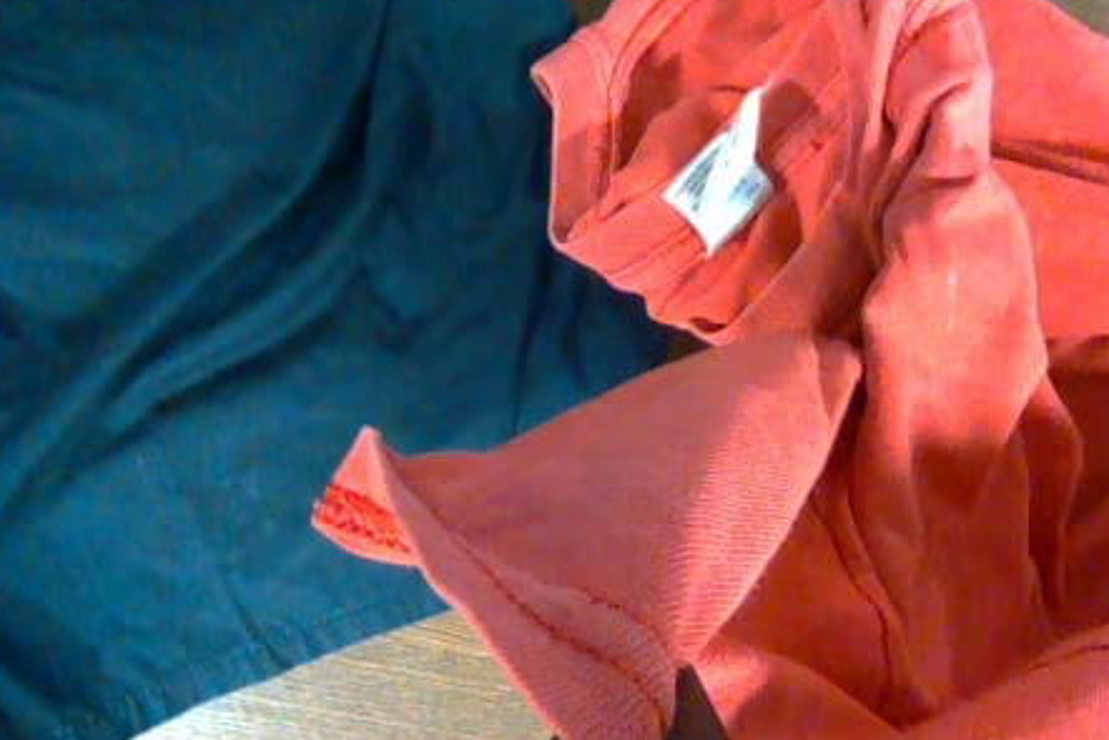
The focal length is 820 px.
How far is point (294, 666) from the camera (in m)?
0.263
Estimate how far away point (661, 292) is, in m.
0.238
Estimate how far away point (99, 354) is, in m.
0.246
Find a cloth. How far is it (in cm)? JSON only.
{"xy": [1017, 518], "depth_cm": 22.8}
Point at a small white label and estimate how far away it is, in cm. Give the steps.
Pixel: (716, 191)
Endpoints: (706, 146), (766, 199)
Size in the image = sqrt((766 - 706)^2 + (199 - 146)^2) = 80 px
Actual size ≈ 2.2 cm
Distance = focal length * actual size / size in the image = 820 * 2.2 / 80 = 22.6 cm
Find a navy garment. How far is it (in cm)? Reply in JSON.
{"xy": [204, 262], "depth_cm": 24.8}
